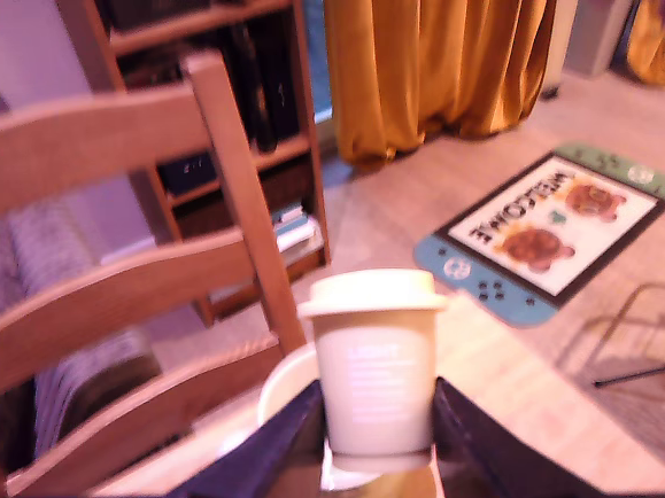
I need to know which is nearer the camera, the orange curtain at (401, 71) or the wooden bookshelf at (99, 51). the wooden bookshelf
